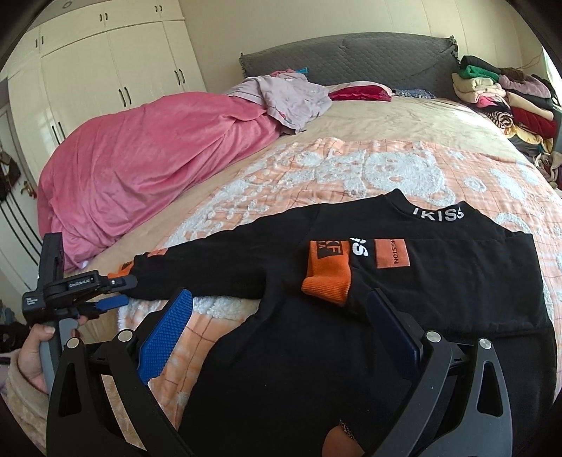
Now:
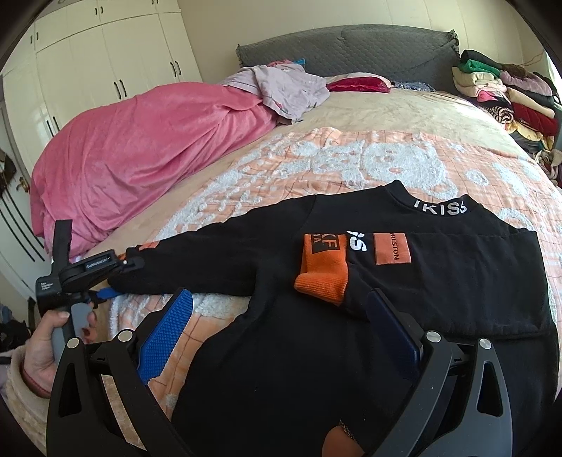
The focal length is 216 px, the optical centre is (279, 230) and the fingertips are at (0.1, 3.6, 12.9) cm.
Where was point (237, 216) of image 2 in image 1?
[245, 224]
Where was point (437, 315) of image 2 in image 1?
[435, 315]
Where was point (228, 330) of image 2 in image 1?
[239, 330]
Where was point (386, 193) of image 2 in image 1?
[387, 201]
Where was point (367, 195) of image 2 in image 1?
[368, 204]
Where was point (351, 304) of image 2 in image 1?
[354, 305]
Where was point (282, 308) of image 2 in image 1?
[290, 309]
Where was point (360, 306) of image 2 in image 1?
[361, 306]
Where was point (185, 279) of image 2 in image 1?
[195, 284]
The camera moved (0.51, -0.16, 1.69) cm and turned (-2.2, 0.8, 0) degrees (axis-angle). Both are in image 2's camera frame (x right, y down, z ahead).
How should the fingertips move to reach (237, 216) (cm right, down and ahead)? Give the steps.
Match in image 1: (245, 224)
Lens distortion: small
Without the rotation = (245, 224) rotated by (2.2, -0.8, 0) degrees = (242, 216)
Disparity in x = 242 - 237 = 5 px, too small to triangulate
Depth by eye ≈ 33.1 cm
Right of the camera ≈ -6.6 cm
Down from the camera ≈ -2.2 cm
From the fingertips = (right, down, depth) - fingertips = (-6.6, -2.2, 33.1) - (0.1, 3.6, 12.9) = (-6.7, -5.8, 20.2) cm
Is that point where the fingertips would close? no
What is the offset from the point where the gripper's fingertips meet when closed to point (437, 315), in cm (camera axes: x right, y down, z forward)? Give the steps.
Match in image 1: (435, 315)
Lens distortion: too large to triangulate
Depth by eye ≈ 14.8 cm
Right of the camera ≈ 14.6 cm
Down from the camera ≈ 7.9 cm
From the fingertips = (right, down, depth) - fingertips = (14.6, 7.9, 14.8) - (0.1, 3.6, 12.9) = (14.5, 4.3, 1.9) cm
Is that point where the fingertips would close? no
